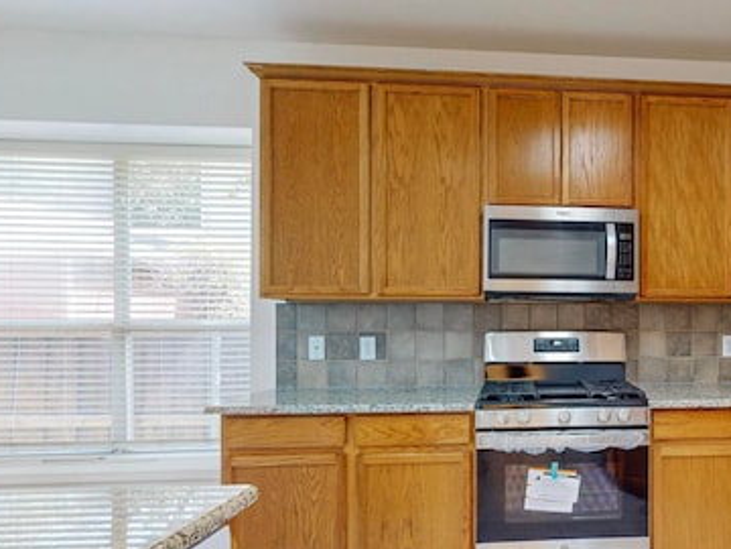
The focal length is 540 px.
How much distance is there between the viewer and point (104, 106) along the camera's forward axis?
3.04 metres

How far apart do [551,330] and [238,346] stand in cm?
174

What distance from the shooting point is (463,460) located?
7.40 feet

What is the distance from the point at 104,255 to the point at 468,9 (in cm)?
231

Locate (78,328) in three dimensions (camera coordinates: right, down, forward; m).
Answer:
(-1.51, 0.31, 3.26)

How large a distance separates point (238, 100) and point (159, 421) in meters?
1.78

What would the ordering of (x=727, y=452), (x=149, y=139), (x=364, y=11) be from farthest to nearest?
(x=149, y=139) > (x=364, y=11) > (x=727, y=452)

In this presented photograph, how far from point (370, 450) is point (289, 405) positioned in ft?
1.31

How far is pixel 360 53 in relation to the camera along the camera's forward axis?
116 inches

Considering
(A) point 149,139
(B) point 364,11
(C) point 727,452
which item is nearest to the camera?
(C) point 727,452

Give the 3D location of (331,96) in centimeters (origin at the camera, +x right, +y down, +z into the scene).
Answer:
(-12, -81, 265)

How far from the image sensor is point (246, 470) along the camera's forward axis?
2.36 meters

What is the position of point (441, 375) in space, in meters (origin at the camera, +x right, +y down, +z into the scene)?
(0.42, 0.54, 2.80)

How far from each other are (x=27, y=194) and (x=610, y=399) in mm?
3205

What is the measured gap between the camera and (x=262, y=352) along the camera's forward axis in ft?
9.50

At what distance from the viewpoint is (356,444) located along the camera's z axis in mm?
2324

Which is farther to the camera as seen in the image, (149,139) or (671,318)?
(149,139)

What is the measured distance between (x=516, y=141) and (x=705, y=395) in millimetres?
1488

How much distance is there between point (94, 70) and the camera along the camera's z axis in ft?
10.1

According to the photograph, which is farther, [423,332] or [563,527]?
[423,332]

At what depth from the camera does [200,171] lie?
3275mm

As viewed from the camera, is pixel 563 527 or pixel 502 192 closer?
pixel 563 527

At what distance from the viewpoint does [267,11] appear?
275 cm
